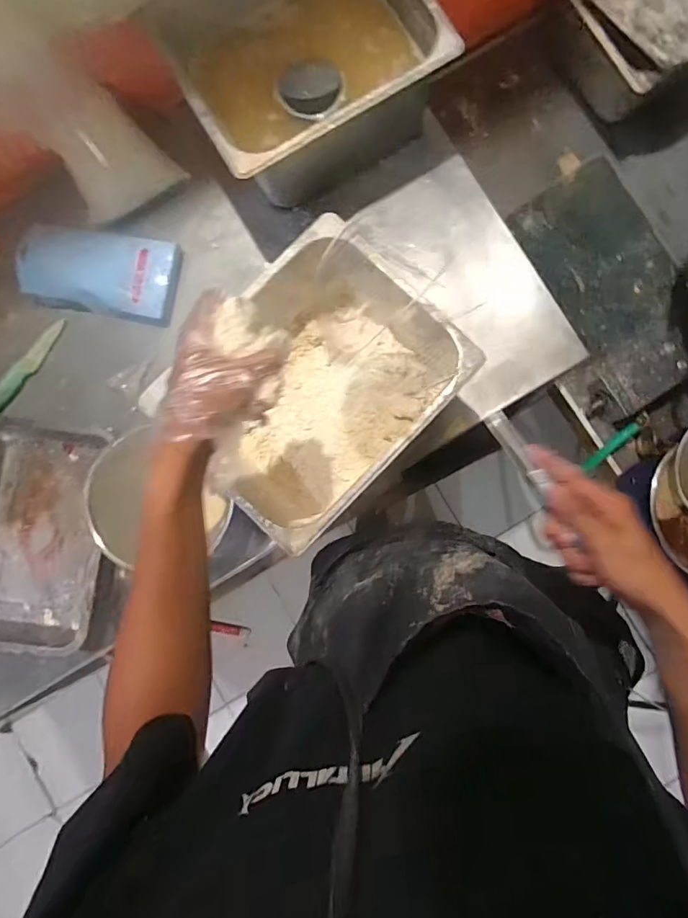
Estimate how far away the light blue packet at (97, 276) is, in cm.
70.7
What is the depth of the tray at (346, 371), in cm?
62.8
